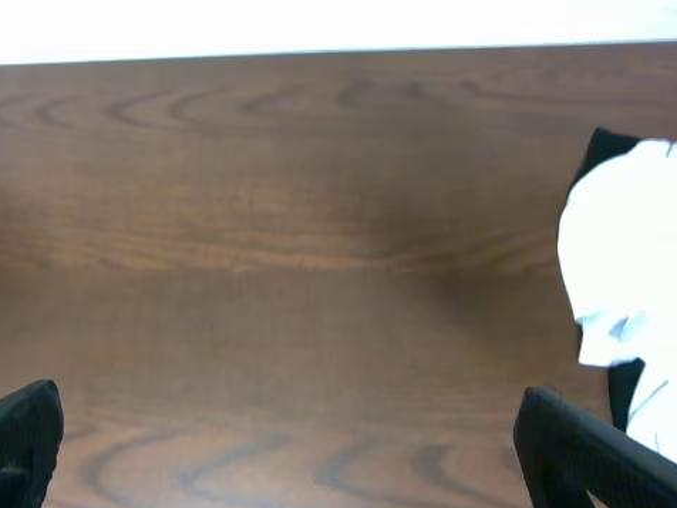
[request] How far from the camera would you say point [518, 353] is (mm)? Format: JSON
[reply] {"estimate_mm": 495}
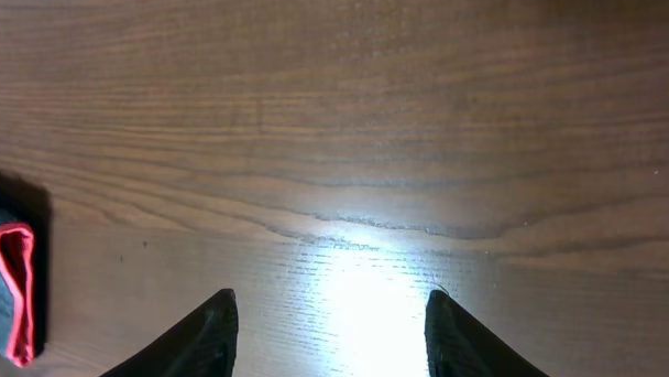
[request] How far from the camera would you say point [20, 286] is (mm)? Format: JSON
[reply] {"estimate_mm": 370}
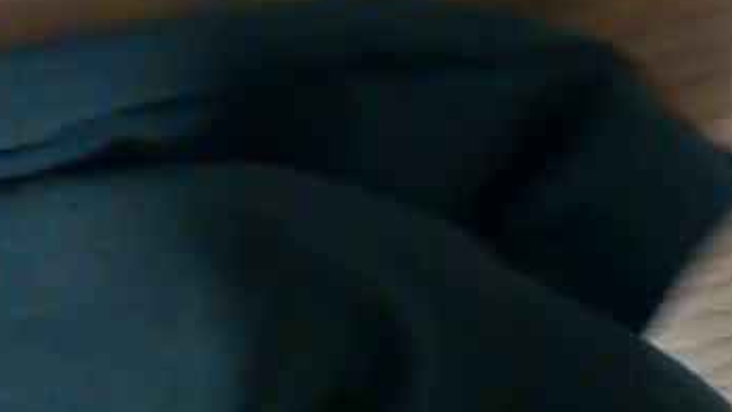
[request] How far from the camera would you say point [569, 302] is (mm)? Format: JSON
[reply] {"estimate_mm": 84}
